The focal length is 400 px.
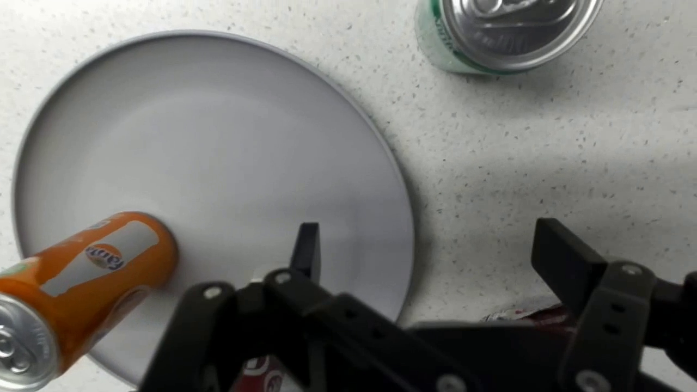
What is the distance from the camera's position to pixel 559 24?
0.14 m

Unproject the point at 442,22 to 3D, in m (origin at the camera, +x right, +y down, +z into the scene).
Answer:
(0.032, -0.059, 0.139)

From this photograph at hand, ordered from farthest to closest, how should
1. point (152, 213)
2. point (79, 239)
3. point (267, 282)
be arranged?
point (152, 213)
point (79, 239)
point (267, 282)

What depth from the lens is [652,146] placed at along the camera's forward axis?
244 millimetres

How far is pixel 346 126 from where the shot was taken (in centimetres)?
24.4

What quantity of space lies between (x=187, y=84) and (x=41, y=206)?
13.3cm

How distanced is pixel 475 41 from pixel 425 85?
10.4 centimetres

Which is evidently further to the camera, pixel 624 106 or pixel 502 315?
pixel 502 315

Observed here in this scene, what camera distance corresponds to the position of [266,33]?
23.9 centimetres

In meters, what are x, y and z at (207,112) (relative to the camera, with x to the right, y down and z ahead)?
(-0.091, -0.050, 0.250)

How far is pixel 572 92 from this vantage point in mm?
238

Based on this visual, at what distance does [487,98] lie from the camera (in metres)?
0.24

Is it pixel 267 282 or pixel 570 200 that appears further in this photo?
pixel 570 200

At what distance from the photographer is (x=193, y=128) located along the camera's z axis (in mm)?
253

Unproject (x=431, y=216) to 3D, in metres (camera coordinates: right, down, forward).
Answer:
(0.053, 0.017, 0.265)

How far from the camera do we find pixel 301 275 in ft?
0.38

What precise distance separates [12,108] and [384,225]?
254 millimetres

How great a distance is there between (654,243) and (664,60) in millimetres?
116

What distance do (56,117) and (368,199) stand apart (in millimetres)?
201

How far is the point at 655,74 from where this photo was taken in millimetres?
233

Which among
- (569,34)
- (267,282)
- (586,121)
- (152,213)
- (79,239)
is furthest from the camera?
(152,213)

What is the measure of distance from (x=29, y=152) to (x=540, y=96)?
320 mm
